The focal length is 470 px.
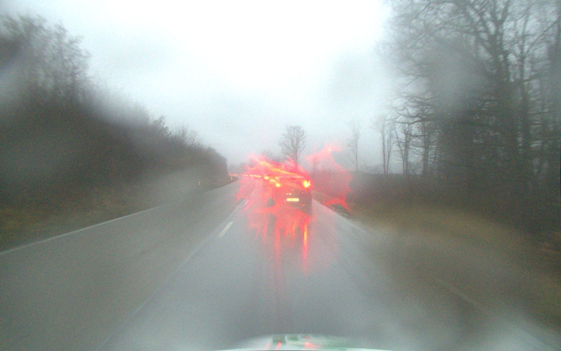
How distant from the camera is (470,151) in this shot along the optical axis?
21776 millimetres

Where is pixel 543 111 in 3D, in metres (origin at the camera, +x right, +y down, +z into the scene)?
(11.88, -2.68, 21.67)

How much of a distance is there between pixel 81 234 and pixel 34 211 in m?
5.86

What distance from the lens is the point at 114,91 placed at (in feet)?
110

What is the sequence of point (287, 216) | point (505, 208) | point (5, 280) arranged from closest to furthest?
1. point (5, 280)
2. point (505, 208)
3. point (287, 216)

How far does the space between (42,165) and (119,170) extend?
10770 millimetres

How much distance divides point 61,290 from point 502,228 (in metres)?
14.0

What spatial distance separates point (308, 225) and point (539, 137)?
10.2 meters

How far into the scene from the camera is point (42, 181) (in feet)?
65.5

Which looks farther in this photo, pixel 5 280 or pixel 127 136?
pixel 127 136

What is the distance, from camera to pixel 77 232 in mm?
12315

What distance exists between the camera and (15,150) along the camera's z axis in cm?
1752

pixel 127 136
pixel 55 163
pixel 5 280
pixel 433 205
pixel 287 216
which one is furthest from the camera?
pixel 127 136

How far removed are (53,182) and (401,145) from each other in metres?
18.5

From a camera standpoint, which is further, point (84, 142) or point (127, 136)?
point (127, 136)

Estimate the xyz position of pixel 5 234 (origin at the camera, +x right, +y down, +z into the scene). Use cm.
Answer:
(-743, 156, 1256)

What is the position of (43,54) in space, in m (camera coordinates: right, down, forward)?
(-11.10, -5.15, 21.62)

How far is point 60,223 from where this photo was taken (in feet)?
49.2

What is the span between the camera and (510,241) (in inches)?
552

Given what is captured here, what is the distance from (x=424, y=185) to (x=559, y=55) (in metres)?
8.81

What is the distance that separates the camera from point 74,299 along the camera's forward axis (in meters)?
5.79

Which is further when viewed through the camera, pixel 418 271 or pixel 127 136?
pixel 127 136

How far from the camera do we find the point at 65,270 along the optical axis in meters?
7.68
